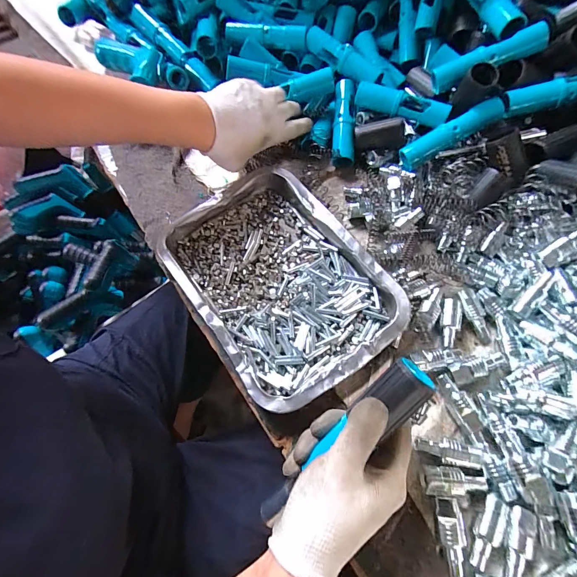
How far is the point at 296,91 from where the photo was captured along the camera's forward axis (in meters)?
0.459

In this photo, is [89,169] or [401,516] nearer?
[401,516]

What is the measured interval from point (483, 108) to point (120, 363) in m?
0.609

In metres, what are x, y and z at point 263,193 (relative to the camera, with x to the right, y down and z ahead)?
(-0.032, -0.123, 0.424)

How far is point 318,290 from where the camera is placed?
363 millimetres

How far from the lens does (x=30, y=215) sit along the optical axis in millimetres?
682

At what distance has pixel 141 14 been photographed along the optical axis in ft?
1.712

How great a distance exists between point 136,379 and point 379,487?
41.4 cm

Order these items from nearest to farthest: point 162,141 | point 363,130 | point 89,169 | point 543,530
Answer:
point 543,530, point 162,141, point 363,130, point 89,169

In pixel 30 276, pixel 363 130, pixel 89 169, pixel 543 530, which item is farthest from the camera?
pixel 89 169

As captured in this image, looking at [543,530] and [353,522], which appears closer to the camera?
[353,522]

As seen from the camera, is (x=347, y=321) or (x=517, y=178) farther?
(x=517, y=178)

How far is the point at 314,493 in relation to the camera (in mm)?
220

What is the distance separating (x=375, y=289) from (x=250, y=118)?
0.241 m

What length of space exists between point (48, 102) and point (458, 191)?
1.400 ft

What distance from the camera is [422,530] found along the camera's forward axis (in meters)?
0.274

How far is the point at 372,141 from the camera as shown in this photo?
44.5 centimetres

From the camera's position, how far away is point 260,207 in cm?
41.9

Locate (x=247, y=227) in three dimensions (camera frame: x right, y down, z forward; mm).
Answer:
(-51, -77, 412)

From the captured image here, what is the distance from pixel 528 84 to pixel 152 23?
0.541 m

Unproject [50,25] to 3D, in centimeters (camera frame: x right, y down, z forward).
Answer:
(-44.5, -49.3, 61.3)

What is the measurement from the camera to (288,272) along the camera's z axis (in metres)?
0.379

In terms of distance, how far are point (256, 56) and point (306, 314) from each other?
0.389m
